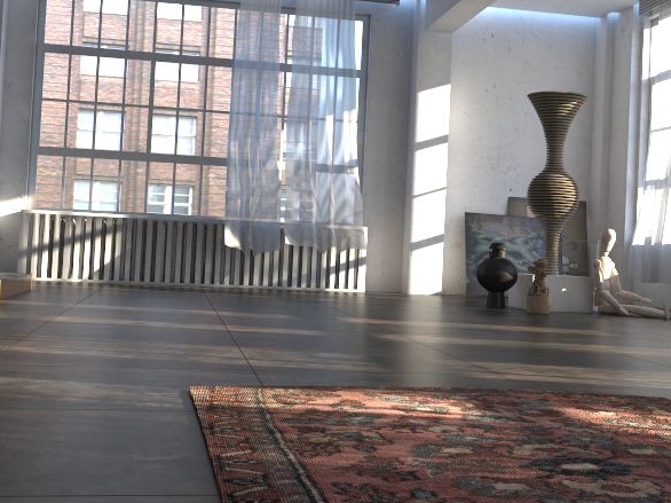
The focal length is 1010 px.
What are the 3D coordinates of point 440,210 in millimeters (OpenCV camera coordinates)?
(1395, -550, 13424)

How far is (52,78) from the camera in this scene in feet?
42.6

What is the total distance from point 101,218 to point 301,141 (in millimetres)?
2695

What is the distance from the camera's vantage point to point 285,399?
3.43m

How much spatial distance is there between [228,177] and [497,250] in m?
3.98

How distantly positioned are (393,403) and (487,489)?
1140mm

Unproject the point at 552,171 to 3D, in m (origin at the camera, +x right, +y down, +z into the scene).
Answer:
(2.33, -0.86, 10.76)

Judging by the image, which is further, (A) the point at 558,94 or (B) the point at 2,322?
(A) the point at 558,94

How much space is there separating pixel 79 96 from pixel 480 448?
11216mm

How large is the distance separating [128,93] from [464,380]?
9739mm

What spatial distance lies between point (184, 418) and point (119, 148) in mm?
10427

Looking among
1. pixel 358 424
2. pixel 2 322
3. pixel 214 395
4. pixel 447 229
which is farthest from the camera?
pixel 447 229

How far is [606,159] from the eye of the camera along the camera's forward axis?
13.8 metres

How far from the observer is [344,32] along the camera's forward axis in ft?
43.6

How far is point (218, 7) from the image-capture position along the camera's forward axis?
523 inches

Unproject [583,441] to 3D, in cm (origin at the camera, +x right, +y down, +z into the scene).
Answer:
(71, 54, 288)

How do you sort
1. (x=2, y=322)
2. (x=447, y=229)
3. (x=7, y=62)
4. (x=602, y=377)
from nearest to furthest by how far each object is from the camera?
(x=602, y=377)
(x=2, y=322)
(x=7, y=62)
(x=447, y=229)

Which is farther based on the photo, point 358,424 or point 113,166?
point 113,166

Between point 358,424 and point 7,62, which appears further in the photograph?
point 7,62

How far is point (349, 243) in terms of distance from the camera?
12.6 metres

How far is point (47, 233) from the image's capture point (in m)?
12.7

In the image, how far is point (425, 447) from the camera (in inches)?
106

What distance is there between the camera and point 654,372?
16.1 ft
